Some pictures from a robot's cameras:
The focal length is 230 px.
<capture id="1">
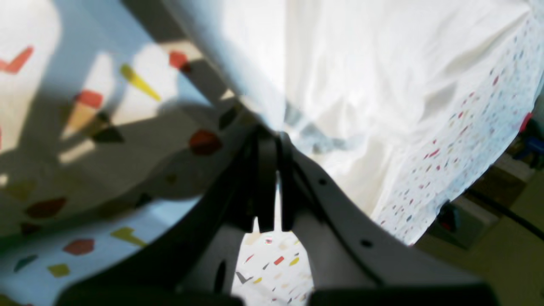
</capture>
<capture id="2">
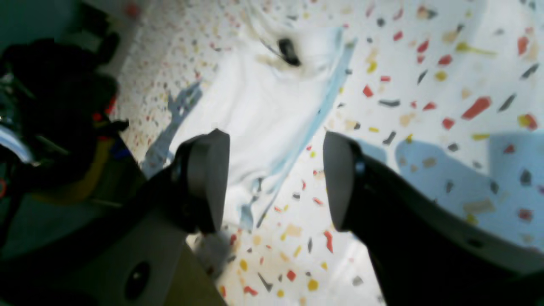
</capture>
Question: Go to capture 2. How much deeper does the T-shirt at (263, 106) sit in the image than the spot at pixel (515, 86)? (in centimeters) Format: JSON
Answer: {"estimate_cm": 13.8}

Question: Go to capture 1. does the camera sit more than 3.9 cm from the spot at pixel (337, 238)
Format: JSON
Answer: {"estimate": true}

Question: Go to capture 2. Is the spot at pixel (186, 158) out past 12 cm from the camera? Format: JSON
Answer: {"estimate": false}

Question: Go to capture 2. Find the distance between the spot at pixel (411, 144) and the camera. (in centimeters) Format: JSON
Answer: {"estimate_cm": 20.4}

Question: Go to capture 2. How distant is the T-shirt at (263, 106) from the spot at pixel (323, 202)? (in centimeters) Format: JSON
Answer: {"estimate_cm": 14.8}

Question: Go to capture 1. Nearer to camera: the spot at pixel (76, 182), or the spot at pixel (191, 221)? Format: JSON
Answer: {"estimate": "spot at pixel (191, 221)"}

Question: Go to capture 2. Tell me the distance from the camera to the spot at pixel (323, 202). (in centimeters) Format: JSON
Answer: {"estimate_cm": 24.1}

